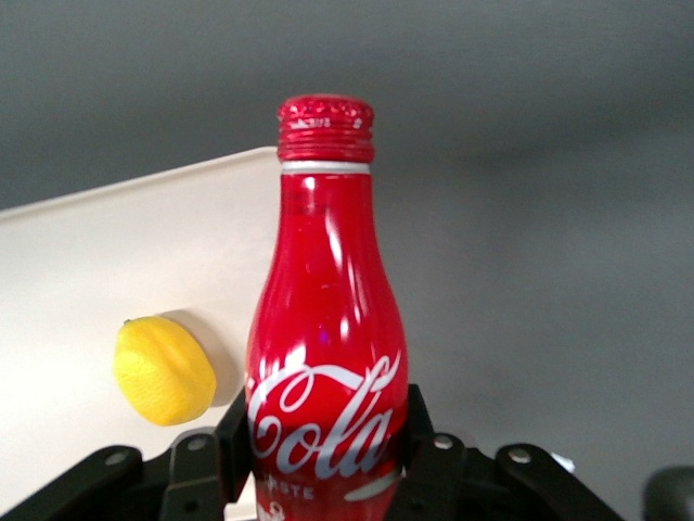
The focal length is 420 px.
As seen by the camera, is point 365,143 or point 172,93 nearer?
point 365,143

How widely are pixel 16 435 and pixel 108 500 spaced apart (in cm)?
33.0

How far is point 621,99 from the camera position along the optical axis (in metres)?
0.271

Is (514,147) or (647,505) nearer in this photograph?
(514,147)

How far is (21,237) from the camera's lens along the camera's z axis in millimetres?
310

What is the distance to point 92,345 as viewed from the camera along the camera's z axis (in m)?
0.317

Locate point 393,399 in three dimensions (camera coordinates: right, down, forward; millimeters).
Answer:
(12, 42, 126)

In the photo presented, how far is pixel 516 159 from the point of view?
0.919ft

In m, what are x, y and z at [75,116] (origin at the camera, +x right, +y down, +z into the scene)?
(-0.198, -0.103, 0.296)

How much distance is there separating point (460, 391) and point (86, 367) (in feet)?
0.934

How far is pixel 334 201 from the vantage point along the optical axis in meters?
0.121

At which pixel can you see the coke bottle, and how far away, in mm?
[326, 326], 119 mm

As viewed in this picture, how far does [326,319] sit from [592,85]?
26.0cm

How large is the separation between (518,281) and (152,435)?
0.984ft

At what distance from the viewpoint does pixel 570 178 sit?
0.916 feet

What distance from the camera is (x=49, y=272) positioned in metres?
0.312

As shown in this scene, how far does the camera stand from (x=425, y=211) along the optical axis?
0.289 metres

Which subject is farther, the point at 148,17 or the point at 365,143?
the point at 148,17
